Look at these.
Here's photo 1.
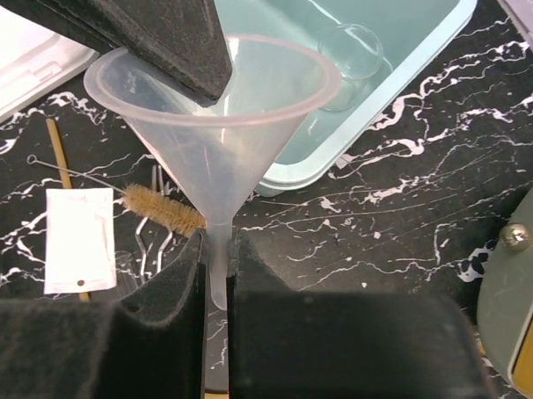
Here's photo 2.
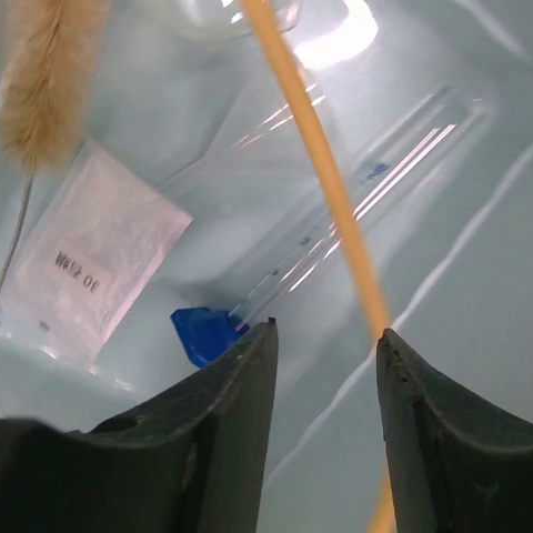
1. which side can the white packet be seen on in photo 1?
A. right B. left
B
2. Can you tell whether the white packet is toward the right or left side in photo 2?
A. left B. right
A
